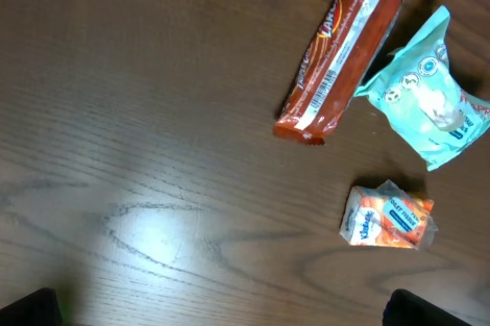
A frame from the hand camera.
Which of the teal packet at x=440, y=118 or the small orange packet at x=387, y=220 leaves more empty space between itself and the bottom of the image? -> The teal packet.
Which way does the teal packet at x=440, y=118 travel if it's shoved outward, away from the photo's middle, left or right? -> Right.
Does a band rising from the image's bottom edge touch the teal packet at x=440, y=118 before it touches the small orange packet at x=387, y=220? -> No.
